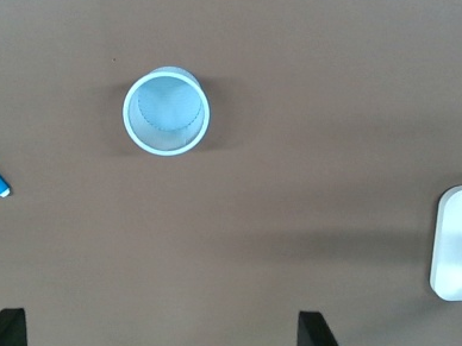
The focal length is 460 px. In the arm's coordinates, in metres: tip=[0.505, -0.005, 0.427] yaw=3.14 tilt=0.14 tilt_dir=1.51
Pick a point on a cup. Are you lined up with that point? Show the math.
Cup: at (167, 112)
Spot straight below the gripper: (188, 116)
Gap right in the image ≈ -0.026 m
Gap up in the image ≈ 0.005 m
Image right, in the arm's axes = (cos(yaw), sin(yaw)) = (cos(3.14), sin(3.14)) = (-1.000, 0.002)
Image up, in the arm's axes = (-sin(yaw), cos(yaw)) = (-0.002, -1.000)
Move = gap right × image right + gap up × image up = -0.026 × (-1.000, 0.002) + 0.005 × (-0.002, -1.000) = (0.026, -0.005) m
New position = tip + move = (0.505, -0.005) + (0.026, -0.005) = (0.531, -0.010) m
Length of the move = √(0.026² + (-0.005)²) = 0.026 m
Lined up (within 0.02 m)? 0.026 ≥ 0.02, so no
